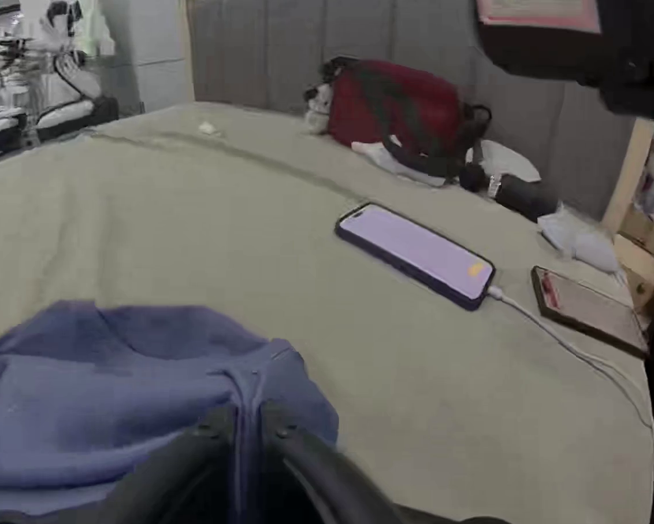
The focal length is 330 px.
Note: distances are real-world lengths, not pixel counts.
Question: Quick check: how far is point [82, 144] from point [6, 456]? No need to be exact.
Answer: Around 68 cm.

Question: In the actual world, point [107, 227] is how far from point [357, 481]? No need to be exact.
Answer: Around 34 cm.

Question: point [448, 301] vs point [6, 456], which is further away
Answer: Point [448, 301].

